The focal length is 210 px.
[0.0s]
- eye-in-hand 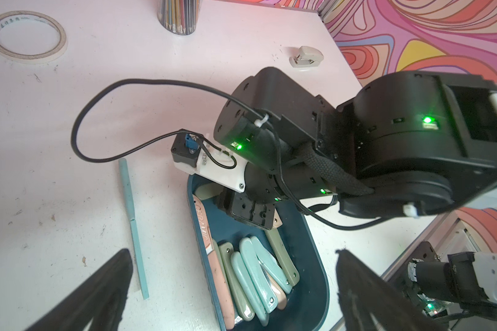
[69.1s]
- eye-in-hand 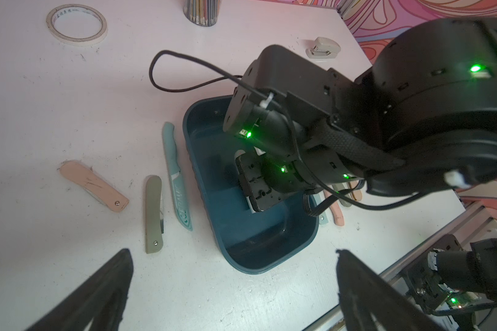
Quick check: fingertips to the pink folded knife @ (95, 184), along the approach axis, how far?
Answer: 0.166m
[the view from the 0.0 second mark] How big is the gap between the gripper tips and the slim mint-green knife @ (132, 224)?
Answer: 0.224m
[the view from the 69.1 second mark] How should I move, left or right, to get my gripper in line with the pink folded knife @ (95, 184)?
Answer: left
